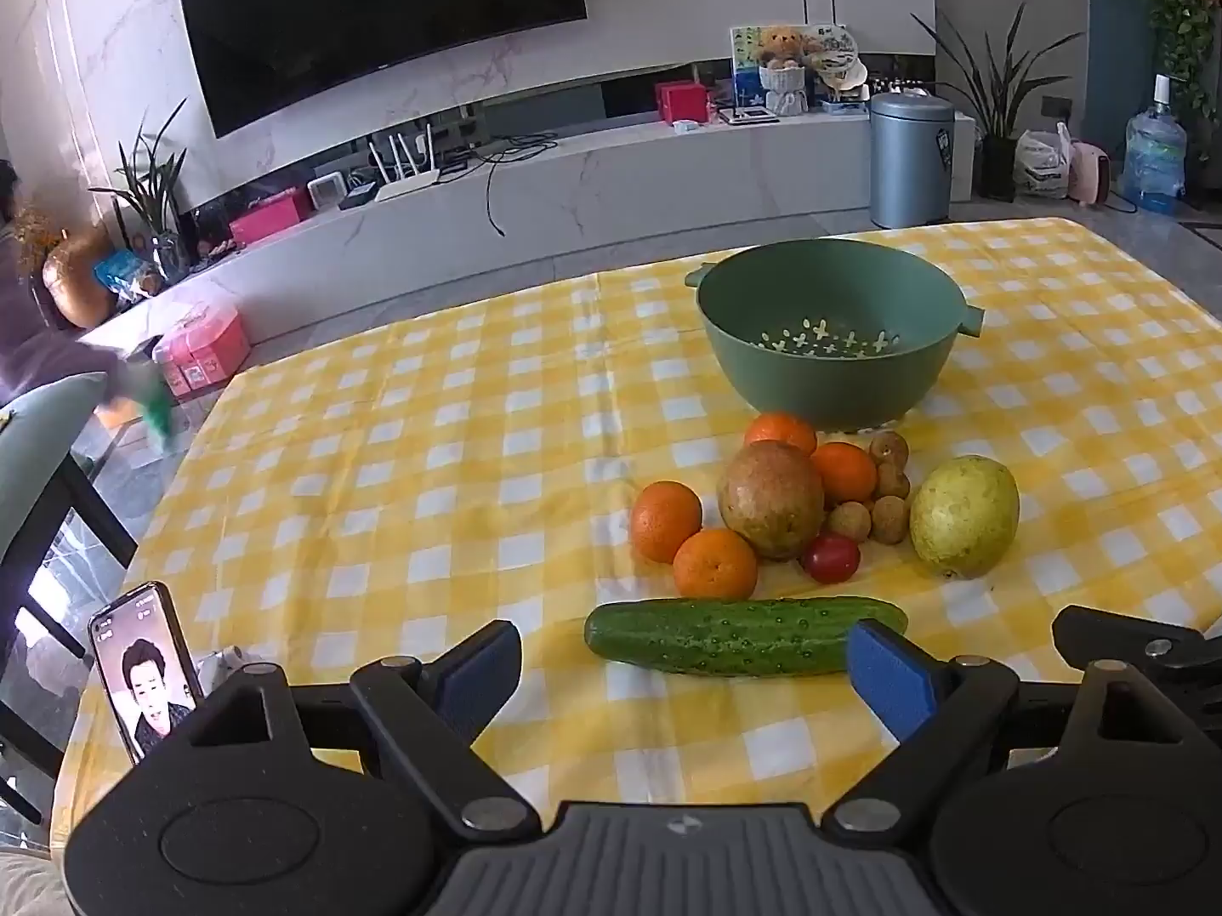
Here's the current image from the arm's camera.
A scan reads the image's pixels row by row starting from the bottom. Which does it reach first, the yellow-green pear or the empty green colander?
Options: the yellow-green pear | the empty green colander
the yellow-green pear
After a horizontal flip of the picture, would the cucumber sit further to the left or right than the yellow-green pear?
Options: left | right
right
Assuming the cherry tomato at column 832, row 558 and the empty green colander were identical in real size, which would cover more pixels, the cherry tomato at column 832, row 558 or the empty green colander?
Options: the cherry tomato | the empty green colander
the cherry tomato
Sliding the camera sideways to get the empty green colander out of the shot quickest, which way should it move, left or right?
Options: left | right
left
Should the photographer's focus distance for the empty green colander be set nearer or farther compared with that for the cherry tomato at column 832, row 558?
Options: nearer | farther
farther
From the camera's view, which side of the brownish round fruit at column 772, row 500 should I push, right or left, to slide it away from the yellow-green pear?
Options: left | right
right
